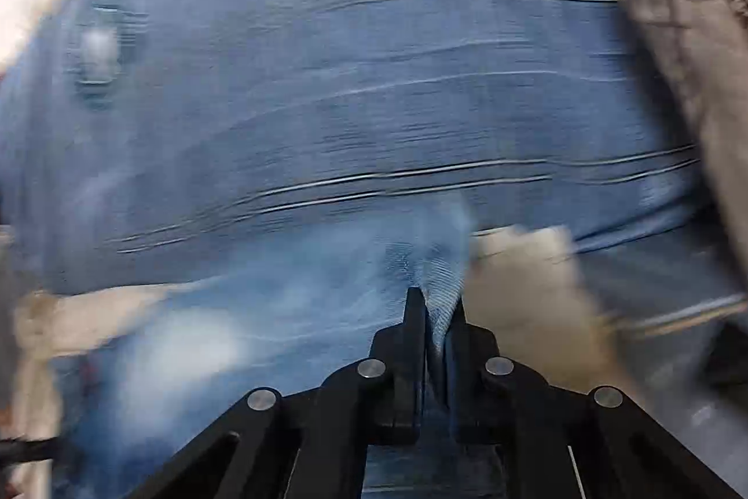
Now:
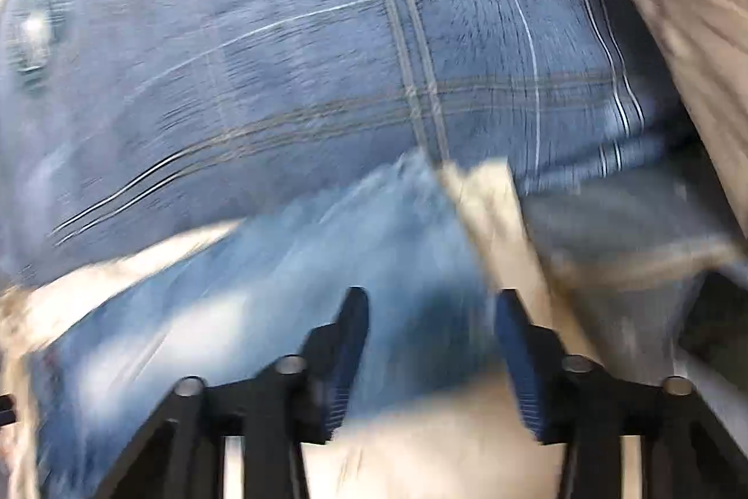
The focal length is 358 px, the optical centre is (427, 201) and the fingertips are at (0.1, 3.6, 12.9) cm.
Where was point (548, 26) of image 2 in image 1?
[602, 111]
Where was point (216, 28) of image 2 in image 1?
[306, 81]
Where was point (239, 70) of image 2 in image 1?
[327, 126]
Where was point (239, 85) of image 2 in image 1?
[326, 139]
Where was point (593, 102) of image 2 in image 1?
[634, 178]
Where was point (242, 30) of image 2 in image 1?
[334, 88]
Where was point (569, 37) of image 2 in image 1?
[618, 121]
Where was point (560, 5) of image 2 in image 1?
[613, 92]
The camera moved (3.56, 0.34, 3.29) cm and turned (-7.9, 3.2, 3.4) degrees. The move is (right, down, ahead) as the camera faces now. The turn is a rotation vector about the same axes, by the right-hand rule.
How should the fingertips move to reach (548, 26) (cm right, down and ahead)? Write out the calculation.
Same point in image 1: (602, 111)
Lens distortion: too large to triangulate
Depth ≈ 19.7 cm
Right of the camera ≈ 7.6 cm
Down from the camera ≈ -11.1 cm
Offset = (right, down, depth) − fingertips = (7.6, -11.1, 19.7) − (0.1, 3.6, 12.9) = (7.5, -14.7, 6.8) cm
Would the fingertips close on that exact spot? no
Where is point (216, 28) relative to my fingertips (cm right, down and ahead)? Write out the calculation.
Same point in image 1: (306, 81)
Lens distortion: too large to triangulate
Depth ≈ 18.9 cm
Right of the camera ≈ -14.2 cm
Down from the camera ≈ -11.7 cm
Offset = (right, down, depth) − fingertips = (-14.2, -11.7, 18.9) − (0.1, 3.6, 12.9) = (-14.3, -15.3, 6.0) cm
Would the fingertips close on that exact spot? no
